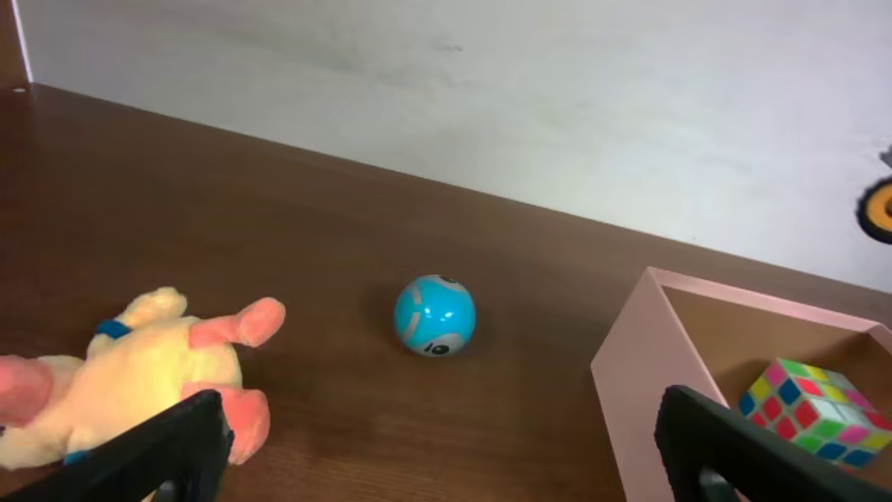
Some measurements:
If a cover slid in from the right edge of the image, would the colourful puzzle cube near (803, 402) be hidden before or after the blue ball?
Before
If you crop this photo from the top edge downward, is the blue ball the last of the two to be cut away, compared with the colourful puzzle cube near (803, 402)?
No
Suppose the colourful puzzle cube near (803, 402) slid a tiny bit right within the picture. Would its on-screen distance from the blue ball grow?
Yes
